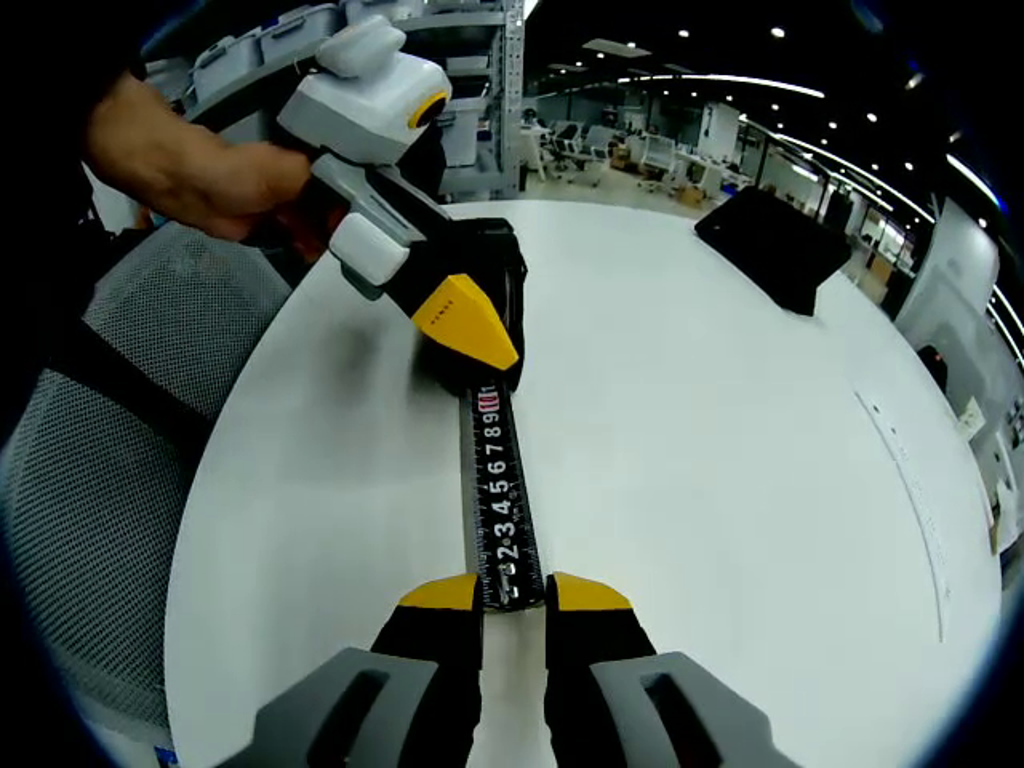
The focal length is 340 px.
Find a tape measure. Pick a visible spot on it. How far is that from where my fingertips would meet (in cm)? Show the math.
Where the fingertips would meet: at (526, 562), depth ≈ 12.5 cm
Tape measure: at (509, 572), depth ≈ 11.0 cm
Ahead = object depth - fingertip depth = 11.0 - 12.5 = -1.5 cm
Right of the fingertips ≈ -0.6 cm
Down from the fingertips ≈ -0.3 cm
Straight-line distance = √(ahead² + right² + down²) = √((-1.5)² + (-0.6)² + (-0.3)²) = 1.6 cm
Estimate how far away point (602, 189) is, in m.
3.09
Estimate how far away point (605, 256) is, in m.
0.33
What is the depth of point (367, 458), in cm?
16.6
